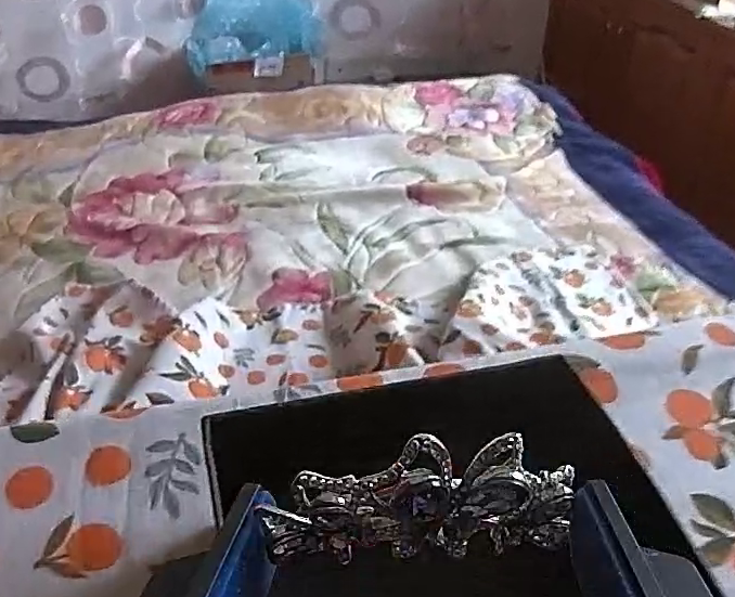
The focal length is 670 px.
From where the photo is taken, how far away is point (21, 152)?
1097mm

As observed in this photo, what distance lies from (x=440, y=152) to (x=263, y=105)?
13.97 inches

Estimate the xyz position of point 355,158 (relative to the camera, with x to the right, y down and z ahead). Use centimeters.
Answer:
(-2.3, -23.7, 111.7)

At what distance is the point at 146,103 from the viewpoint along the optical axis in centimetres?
185.0

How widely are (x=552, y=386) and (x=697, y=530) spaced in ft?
0.306

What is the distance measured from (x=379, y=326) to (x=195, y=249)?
1.035ft

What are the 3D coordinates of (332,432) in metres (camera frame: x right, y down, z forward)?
(-0.011, 0.042, 0.207)

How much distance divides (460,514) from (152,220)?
899 millimetres

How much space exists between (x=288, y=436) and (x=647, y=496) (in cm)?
11.2

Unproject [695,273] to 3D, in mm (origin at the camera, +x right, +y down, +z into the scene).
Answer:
(476, -40, 890)

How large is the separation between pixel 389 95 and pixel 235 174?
1.347 feet

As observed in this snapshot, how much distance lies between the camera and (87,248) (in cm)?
87.5

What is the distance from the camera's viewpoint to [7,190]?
101.0 cm

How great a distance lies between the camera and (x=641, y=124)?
1.737 m

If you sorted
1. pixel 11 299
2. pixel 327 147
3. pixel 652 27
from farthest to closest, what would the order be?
pixel 652 27 > pixel 327 147 > pixel 11 299

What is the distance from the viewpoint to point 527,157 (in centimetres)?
116.9

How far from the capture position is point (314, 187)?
1.033 metres

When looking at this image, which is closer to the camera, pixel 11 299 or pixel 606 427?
pixel 606 427

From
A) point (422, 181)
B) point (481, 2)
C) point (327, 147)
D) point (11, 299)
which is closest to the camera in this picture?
point (11, 299)

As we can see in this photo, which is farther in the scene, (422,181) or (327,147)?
(327,147)

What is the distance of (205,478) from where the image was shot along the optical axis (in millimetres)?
247

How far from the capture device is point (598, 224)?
99.0 centimetres

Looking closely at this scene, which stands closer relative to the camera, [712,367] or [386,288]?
[712,367]
